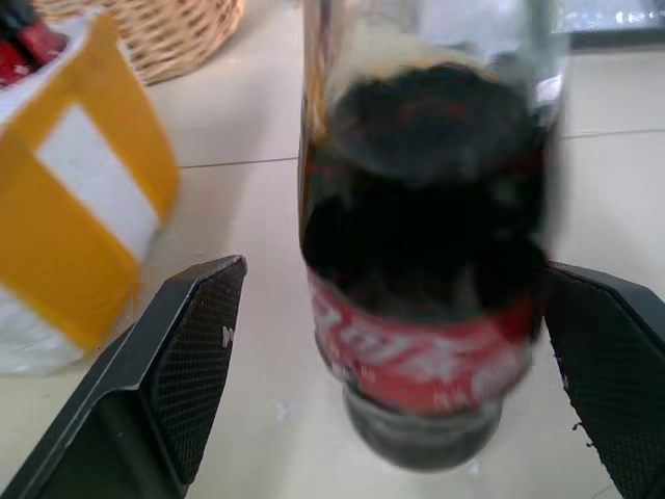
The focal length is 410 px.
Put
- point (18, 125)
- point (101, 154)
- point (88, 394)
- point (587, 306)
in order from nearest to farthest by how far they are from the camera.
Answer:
point (88, 394) < point (587, 306) < point (18, 125) < point (101, 154)

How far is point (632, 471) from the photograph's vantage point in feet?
0.217

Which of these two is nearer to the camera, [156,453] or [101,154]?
[156,453]

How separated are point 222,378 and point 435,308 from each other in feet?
0.148

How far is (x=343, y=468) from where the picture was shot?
143 mm

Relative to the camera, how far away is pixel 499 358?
0.275 feet

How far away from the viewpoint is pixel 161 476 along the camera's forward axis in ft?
0.204

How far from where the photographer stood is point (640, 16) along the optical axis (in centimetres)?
28.0

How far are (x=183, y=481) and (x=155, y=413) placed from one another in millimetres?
15

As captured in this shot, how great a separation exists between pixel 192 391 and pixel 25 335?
12.7 cm

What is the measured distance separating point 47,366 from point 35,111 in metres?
0.106

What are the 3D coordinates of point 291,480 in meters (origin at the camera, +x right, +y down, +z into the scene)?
(-0.013, 0.082, 0.143)

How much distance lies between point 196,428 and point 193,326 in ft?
0.058

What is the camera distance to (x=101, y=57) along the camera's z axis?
0.194 m

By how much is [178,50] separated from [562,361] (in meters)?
0.363

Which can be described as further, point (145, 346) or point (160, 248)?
point (160, 248)

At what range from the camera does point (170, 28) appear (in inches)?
13.03

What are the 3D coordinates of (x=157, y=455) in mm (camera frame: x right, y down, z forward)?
(-26, 31, 61)

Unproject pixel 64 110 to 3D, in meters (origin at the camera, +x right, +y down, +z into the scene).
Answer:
(-0.110, -0.057, 0.170)

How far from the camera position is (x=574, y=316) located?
0.080 metres

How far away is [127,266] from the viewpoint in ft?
0.672

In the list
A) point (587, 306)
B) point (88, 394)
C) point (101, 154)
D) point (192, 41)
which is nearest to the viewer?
point (88, 394)

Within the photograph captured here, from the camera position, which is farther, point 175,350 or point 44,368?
point 44,368
